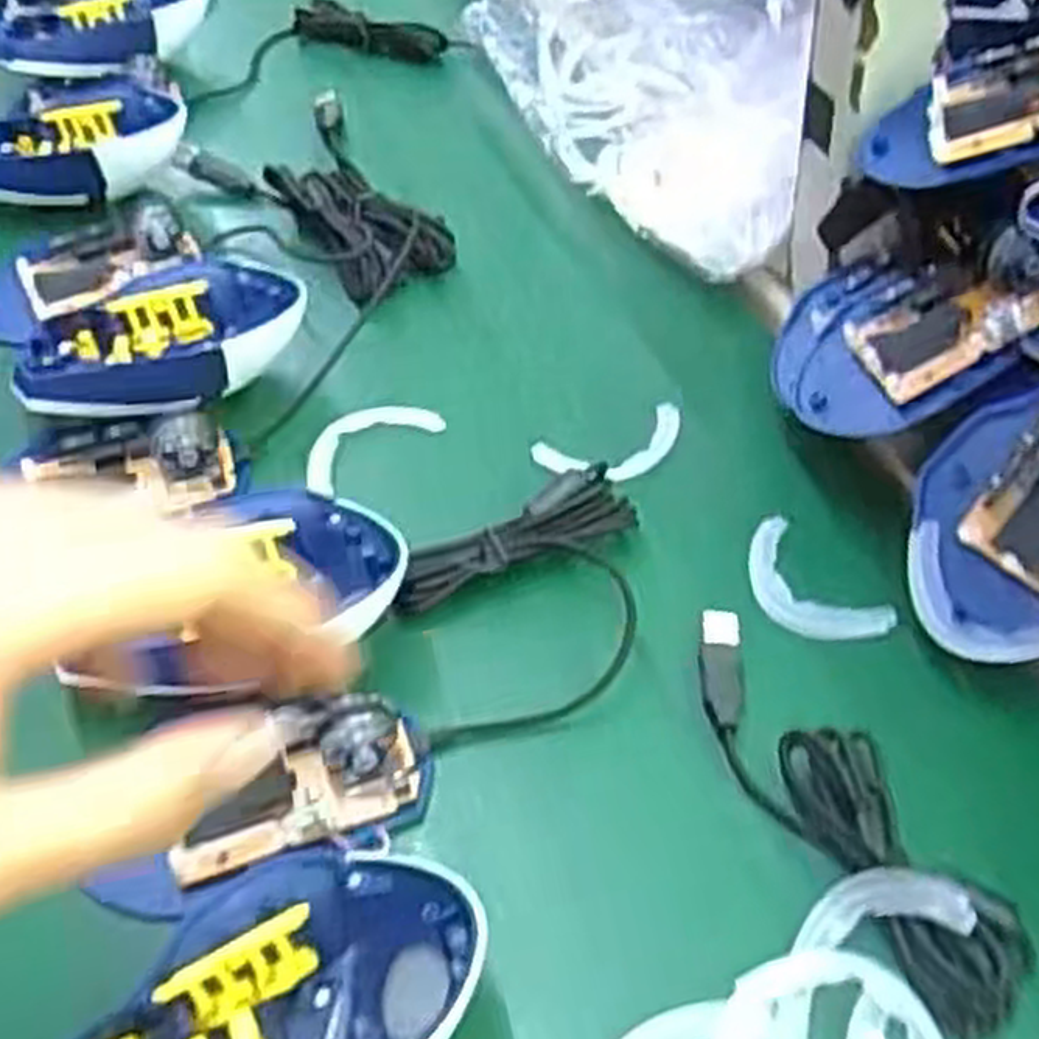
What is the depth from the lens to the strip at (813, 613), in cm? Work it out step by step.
Edges: (757, 527), (889, 634)
Physical span parallel to the image plane ≈ 6.3 cm
Span in pixels = sqrt((889 - 757)^2 + (634 - 527)^2) = 170 px
Focal length ≈ 1220 px
Distance = focal length * physical span / span in pixels = 1220 * 6.3 / 170 = 45.2 cm
